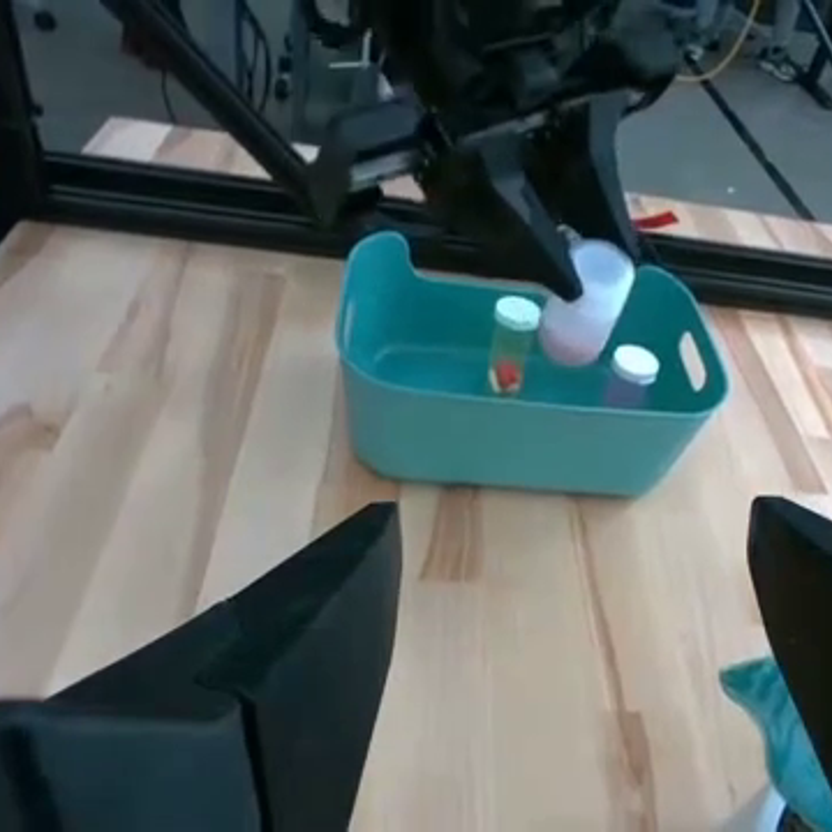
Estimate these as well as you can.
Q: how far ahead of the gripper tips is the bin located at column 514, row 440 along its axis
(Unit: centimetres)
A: 25.2 centimetres
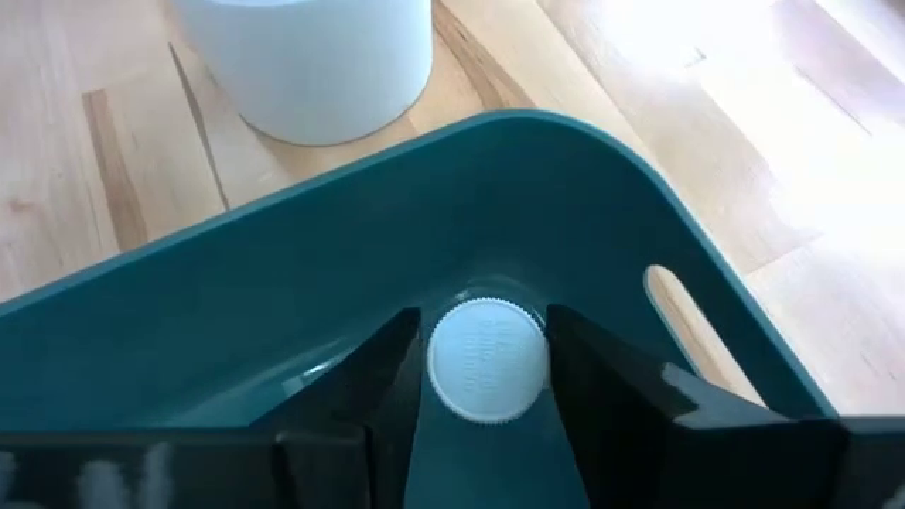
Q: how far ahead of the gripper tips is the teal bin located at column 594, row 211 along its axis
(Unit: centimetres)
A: 2.1 centimetres
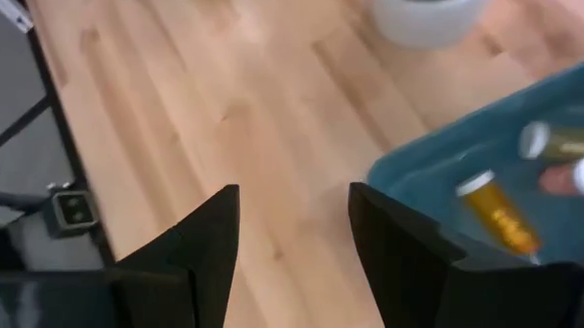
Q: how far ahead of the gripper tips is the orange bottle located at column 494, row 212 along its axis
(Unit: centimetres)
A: 12.0 centimetres
